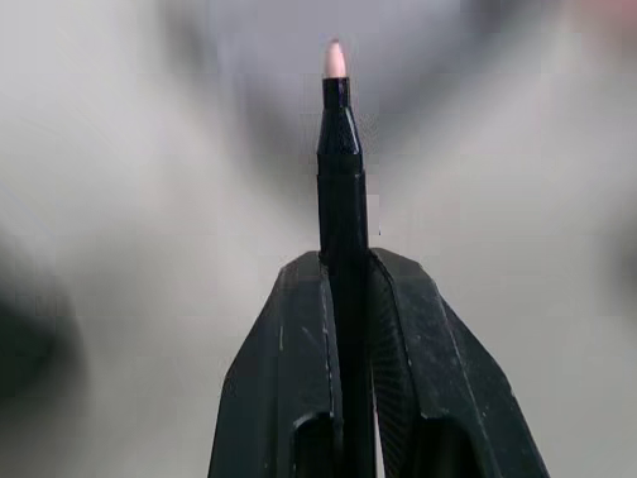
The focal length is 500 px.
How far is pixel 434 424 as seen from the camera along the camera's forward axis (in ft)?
0.19

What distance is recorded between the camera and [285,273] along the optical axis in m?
0.09

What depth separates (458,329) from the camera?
0.07 meters

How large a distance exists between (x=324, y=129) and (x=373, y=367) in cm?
4.4

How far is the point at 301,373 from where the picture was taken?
0.06 m

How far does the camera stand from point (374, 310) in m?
0.08

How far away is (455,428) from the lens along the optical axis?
0.06m

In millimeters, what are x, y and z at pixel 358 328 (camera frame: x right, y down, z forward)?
(7, 16, 90)

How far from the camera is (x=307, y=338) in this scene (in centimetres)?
6.7

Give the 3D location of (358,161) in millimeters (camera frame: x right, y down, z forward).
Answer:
(8, -15, 93)

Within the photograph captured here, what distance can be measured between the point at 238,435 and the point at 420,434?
21 millimetres

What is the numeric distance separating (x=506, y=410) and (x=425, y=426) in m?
0.01

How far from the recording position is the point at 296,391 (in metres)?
0.06

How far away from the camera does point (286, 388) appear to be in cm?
6.1

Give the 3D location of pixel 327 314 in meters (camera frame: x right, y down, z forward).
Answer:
(0.001, 0.011, 0.072)
